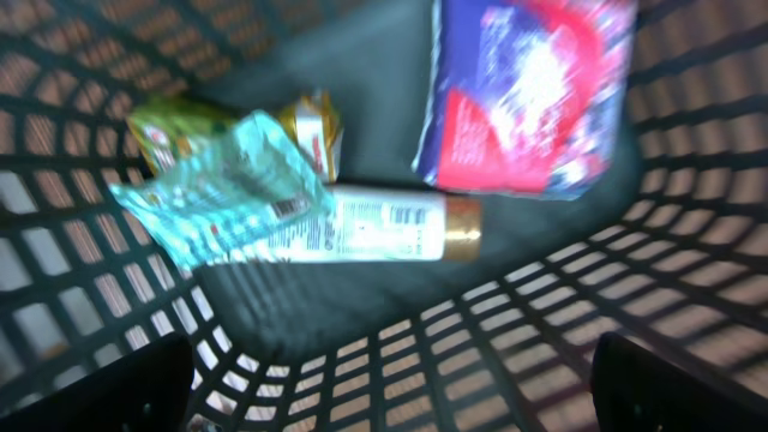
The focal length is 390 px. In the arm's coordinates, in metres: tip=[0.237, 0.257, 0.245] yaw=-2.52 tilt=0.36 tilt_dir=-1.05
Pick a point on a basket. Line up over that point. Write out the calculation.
Basket: at (441, 346)
Going straight down, the gripper lands at: (375, 238)
Offset right in the picture ≈ 0.045 m
Offset up in the picture ≈ -0.071 m
Picture right, in the arm's axes = (cos(yaw), sin(yaw)) = (cos(-2.52), sin(-2.52)) = (-0.813, -0.582)
Picture up, in the arm's axes = (-sin(yaw), cos(yaw)) = (0.582, -0.813)
Move = offset right × picture right + offset up × picture up = 0.045 × (-0.813, -0.582) + (-0.071) × (0.582, -0.813) = (-0.078, 0.032) m
New position = tip + move = (0.237, 0.257) + (-0.078, 0.032) = (0.159, 0.289) m
Distance to move = √((-0.078)² + 0.032²) = 0.084 m
Lined up to begin with (within 0.02 m)? 0.084 ≥ 0.02, so no
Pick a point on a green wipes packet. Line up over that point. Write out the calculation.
Green wipes packet: at (244, 187)
Going straight down, the gripper lands at: (375, 238)
Offset right in the picture ≈ -0.087 m
Offset up in the picture ≈ 0.035 m
Picture right, in the arm's axes = (cos(yaw), sin(yaw)) = (cos(-2.52), sin(-2.52)) = (-0.813, -0.582)
Picture up, in the arm's axes = (-sin(yaw), cos(yaw)) = (0.582, -0.813)
Move = offset right × picture right + offset up × picture up = -0.087 × (-0.813, -0.582) + 0.035 × (0.582, -0.813) = (0.091, 0.022) m
New position = tip + move = (0.237, 0.257) + (0.091, 0.022) = (0.328, 0.279) m
Distance to move = √(0.091² + 0.022²) = 0.094 m
Lined up to begin with (within 0.02 m)? 0.094 ≥ 0.02, so no
